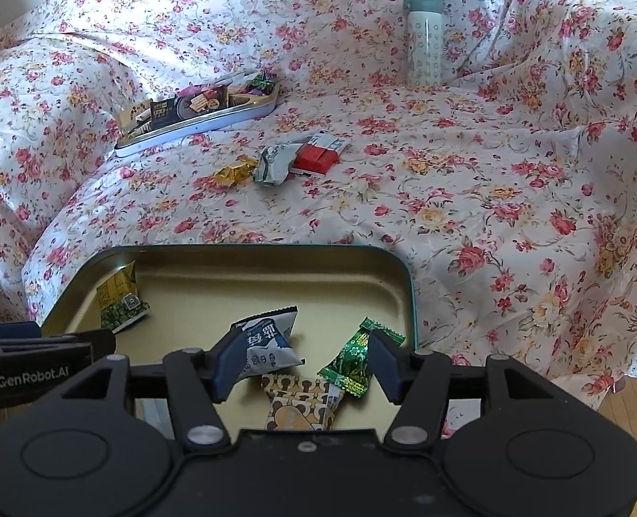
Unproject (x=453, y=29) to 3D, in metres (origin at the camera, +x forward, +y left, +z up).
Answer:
(0.487, -0.244, 0.408)

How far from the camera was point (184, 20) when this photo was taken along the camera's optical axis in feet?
1.633

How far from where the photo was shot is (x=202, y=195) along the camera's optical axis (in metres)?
0.378

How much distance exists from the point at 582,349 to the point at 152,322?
0.377 m

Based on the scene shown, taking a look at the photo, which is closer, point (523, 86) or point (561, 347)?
point (561, 347)

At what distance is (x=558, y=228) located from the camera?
253mm

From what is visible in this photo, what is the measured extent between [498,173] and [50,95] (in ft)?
2.274

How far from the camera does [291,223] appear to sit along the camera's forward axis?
310 mm

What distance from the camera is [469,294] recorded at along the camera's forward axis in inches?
10.09

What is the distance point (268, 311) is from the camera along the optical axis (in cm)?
26.4

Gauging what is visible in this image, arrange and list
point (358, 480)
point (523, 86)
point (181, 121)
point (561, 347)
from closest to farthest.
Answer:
1. point (358, 480)
2. point (561, 347)
3. point (523, 86)
4. point (181, 121)

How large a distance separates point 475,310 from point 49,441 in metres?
0.280

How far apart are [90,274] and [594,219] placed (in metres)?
0.484

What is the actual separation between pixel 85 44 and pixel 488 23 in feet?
2.539

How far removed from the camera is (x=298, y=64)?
61.5 centimetres

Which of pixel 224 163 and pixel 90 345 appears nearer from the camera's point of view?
pixel 90 345

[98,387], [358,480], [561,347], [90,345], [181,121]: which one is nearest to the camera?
[358,480]

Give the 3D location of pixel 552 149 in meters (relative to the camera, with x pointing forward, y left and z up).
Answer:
(0.296, -0.251, 0.115)

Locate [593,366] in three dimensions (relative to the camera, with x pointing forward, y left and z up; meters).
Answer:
(0.227, -0.246, -0.097)

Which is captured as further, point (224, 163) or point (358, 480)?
point (224, 163)

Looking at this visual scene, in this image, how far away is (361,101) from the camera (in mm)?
506

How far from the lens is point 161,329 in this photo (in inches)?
10.34

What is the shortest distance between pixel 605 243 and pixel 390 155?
249mm
